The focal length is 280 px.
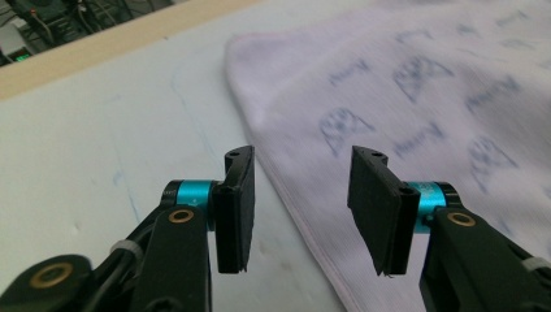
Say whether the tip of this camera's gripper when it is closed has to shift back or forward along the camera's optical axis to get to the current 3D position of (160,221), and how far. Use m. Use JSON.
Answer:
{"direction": "back", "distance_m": 0.046}

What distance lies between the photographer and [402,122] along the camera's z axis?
181 mm

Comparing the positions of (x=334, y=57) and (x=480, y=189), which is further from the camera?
(x=334, y=57)

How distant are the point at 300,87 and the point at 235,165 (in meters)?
0.128

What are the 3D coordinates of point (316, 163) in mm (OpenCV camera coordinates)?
(24, 4, 170)

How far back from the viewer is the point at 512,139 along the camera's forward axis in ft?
0.555

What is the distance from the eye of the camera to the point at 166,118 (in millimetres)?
196

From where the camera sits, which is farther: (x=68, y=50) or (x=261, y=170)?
(x=68, y=50)

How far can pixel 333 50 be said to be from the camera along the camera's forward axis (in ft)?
0.721

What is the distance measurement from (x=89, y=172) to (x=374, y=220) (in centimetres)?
17.6

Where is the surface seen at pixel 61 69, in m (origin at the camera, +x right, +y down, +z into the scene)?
(-0.178, -0.072, 0.233)

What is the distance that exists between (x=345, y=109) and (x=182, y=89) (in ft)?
0.391

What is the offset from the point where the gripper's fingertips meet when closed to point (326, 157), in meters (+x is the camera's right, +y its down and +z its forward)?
(0.021, -0.006, 0.058)

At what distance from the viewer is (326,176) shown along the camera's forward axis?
6.50 inches

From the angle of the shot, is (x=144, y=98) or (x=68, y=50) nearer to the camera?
(x=144, y=98)

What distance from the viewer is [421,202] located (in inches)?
3.06

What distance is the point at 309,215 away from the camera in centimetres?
15.4

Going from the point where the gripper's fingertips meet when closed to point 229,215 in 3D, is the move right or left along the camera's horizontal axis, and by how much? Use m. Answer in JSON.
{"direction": "left", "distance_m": 0.022}

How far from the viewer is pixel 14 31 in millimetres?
1147

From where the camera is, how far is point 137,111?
0.662ft

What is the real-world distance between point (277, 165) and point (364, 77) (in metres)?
0.094

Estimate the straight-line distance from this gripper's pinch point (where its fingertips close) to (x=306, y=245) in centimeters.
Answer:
5.1

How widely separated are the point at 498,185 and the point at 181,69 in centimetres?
22.5

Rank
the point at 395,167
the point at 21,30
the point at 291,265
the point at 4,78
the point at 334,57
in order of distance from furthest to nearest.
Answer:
the point at 21,30 → the point at 4,78 → the point at 334,57 → the point at 395,167 → the point at 291,265

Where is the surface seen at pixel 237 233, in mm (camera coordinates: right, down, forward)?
(-10, 21, 76)

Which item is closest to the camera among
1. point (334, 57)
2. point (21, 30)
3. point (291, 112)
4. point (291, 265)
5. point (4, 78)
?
point (291, 265)

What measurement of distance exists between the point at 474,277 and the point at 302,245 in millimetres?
99
